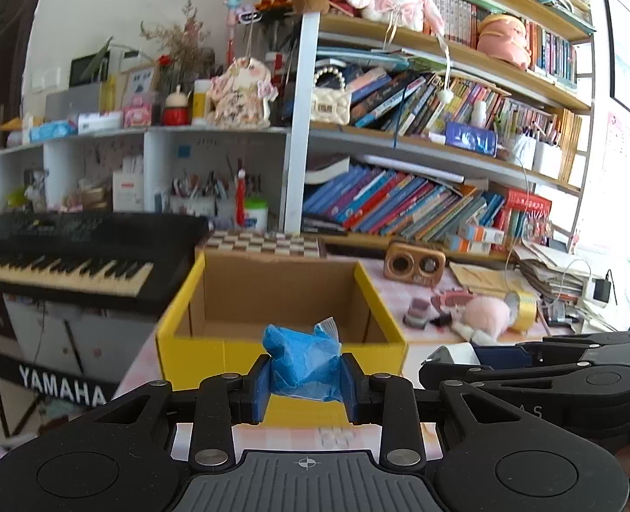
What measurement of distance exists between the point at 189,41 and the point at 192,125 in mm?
283

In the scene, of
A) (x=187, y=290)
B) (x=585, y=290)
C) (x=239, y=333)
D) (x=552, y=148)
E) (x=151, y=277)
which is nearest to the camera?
(x=187, y=290)

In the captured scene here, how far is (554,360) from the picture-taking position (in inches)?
6.37

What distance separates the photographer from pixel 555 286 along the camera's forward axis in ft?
2.364

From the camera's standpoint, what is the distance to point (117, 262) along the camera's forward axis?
62.7 centimetres

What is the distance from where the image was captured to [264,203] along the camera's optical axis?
0.896 metres

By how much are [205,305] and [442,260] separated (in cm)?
50.9

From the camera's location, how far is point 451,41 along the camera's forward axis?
2.240 ft

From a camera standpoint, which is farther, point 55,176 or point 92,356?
point 92,356

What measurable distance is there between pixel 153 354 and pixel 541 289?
3.066 ft

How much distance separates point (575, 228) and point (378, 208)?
0.708m

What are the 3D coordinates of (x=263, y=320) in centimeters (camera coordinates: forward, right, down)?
(51.1, -8.2, 10.2)

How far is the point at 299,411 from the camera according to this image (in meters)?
0.315

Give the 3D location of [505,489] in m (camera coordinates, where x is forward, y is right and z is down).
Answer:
(0.042, 0.036, 0.042)

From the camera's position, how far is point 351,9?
65.5cm

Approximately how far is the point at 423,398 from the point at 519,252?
955 mm

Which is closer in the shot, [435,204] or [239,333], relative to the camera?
[239,333]

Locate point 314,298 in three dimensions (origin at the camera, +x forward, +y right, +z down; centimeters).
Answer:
(50.3, -0.1, 6.6)

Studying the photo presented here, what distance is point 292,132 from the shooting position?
74.1 centimetres

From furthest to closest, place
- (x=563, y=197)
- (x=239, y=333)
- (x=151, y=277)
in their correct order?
(x=563, y=197) → (x=151, y=277) → (x=239, y=333)

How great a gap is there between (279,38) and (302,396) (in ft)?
3.273

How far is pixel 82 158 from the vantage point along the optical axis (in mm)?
954

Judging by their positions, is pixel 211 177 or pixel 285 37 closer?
pixel 285 37
